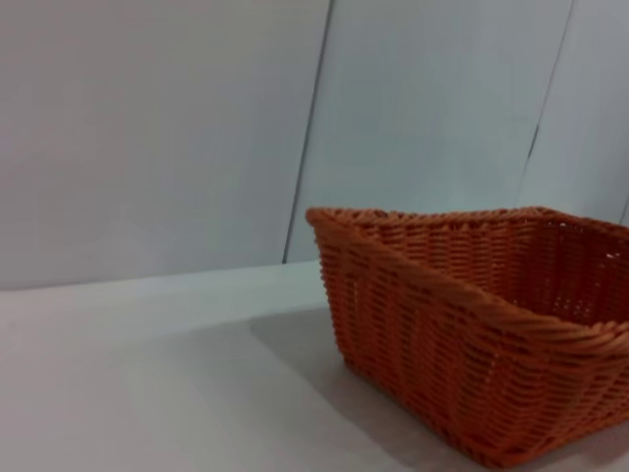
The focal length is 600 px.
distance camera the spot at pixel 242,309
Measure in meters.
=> around 0.554m
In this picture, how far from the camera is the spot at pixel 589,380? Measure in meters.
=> around 0.330m
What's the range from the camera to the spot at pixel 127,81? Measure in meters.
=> around 0.495m
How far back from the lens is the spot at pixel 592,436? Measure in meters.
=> around 0.450m
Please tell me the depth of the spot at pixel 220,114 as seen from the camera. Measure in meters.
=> around 0.554m
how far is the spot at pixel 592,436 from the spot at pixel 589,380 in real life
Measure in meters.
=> around 0.150m
